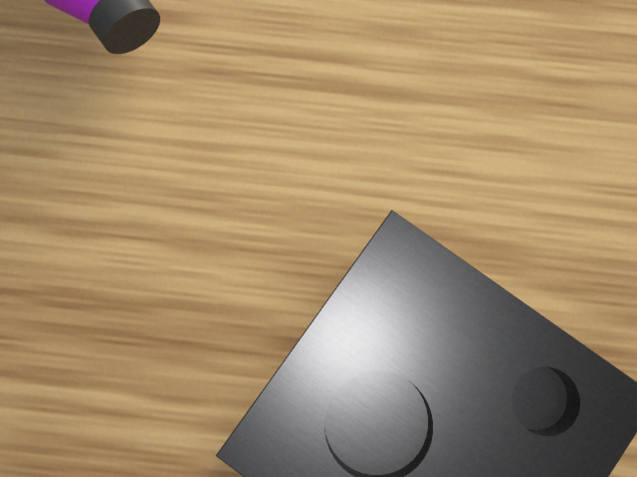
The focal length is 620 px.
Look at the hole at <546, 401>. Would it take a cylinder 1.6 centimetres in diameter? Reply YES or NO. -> YES
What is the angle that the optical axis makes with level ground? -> ~83°
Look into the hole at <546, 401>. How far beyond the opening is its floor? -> ~1.4 centimetres
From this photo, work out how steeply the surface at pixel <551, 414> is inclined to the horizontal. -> ~0°
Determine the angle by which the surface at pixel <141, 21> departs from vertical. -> ~0°
